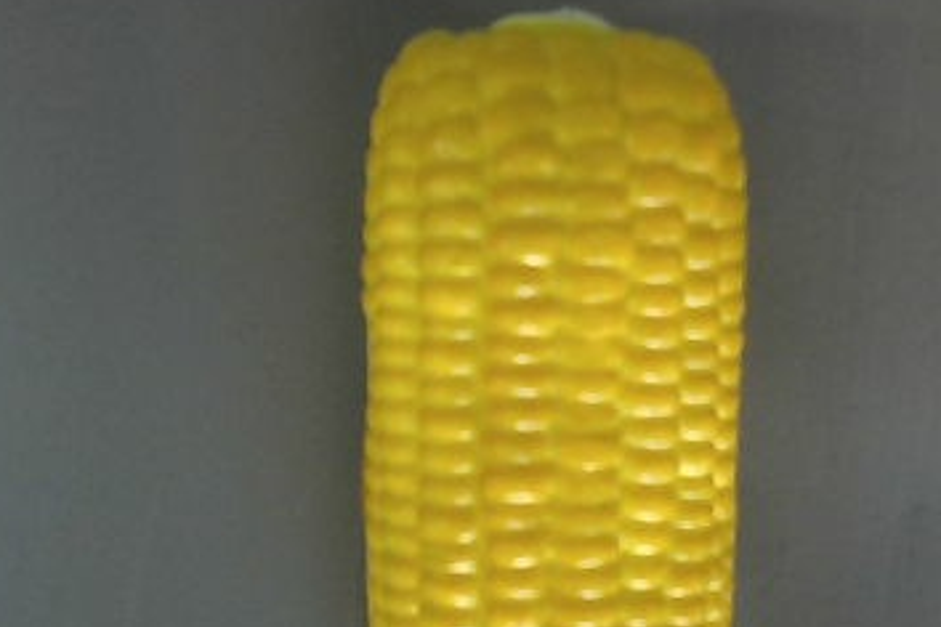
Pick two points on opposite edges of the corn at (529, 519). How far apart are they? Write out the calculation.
True span ~ 4.7 cm
Edge pixels: (368, 519), (734, 519)
Apparent span = 734 - 368 = 366 px
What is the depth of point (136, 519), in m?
0.19
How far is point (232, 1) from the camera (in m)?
0.19
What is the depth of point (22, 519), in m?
0.20
